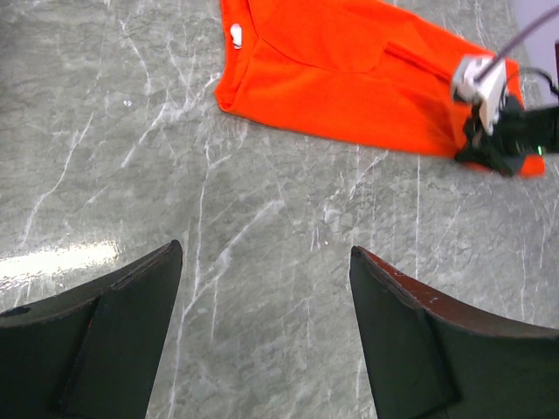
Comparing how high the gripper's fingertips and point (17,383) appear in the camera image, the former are higher.
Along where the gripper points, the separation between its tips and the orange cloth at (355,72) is 14.0 in.
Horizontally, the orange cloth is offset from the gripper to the right.
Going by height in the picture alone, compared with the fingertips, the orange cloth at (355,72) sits higher.
